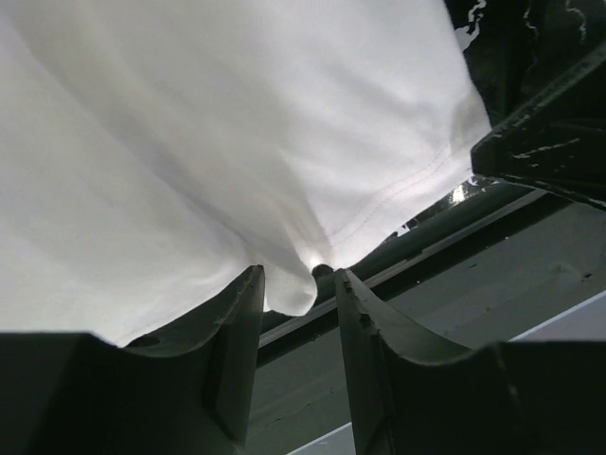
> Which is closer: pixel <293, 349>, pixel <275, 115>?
Pixel <275, 115>
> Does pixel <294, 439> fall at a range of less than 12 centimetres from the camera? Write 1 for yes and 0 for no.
0
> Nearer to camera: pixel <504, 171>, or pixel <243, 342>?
Pixel <243, 342>
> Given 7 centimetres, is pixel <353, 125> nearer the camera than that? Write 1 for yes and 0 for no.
0
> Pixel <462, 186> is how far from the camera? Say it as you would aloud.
Eighteen centimetres
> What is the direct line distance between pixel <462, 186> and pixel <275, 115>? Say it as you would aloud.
Ten centimetres
